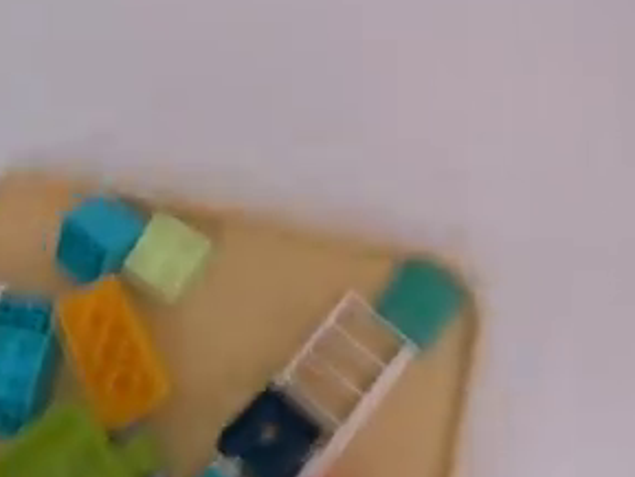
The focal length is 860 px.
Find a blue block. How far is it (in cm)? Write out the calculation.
Position in the image: (102, 231)
Opposite edges: (70, 275), (120, 200)
Span in pixels = √((120 - 70)² + (275 - 200)²) = 90 px
Real span ≈ 4.3 cm
Depth = focal length · real span / span in pixels = 860 · 4.3 / 90 = 41.1 cm
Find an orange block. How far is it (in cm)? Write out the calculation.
Position in the image: (110, 352)
Opposite edges: (83, 289), (141, 417)
Span in pixels = √((141 - 83)² + (417 - 289)²) = 141 px
Real span ≈ 6.7 cm
Depth = focal length · real span / span in pixels = 860 · 6.7 / 141 = 40.9 cm
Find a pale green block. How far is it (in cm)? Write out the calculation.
Position in the image: (170, 253)
Opposite edges: (149, 286), (187, 224)
Span in pixels = √((187 - 149)² + (286 - 224)²) = 73 px
Real span ≈ 3.4 cm
Depth = focal length · real span / span in pixels = 860 · 3.4 / 73 = 40.1 cm
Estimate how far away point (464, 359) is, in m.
0.401
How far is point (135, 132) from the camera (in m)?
0.458
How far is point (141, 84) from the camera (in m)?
0.467
